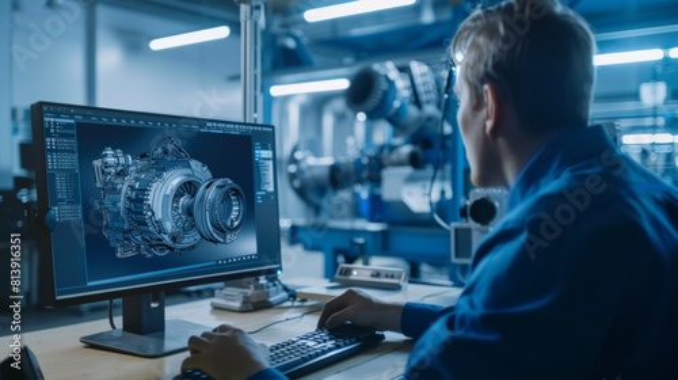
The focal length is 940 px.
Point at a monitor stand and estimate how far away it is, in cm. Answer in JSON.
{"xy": [145, 330], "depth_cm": 208.9}
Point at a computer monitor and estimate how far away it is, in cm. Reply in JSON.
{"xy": [151, 213], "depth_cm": 200.2}
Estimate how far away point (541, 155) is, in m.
1.62
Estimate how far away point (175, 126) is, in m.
2.08
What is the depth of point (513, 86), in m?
1.64
